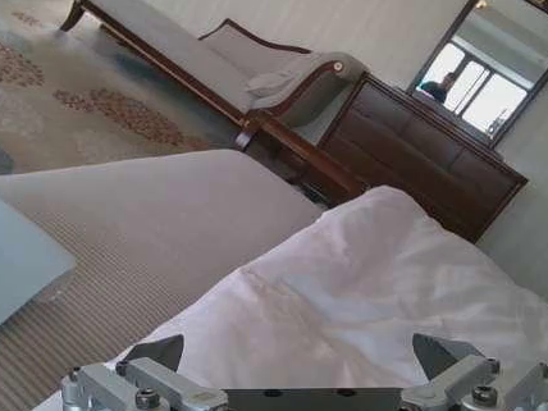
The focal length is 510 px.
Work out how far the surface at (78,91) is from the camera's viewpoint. About 2.66 meters
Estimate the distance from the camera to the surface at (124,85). About 3.19 meters
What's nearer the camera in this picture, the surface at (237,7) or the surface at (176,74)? The surface at (176,74)
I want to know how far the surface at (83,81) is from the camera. About 2.83 meters
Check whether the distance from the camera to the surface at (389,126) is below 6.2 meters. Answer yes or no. Yes
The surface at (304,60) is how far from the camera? About 3.12 meters
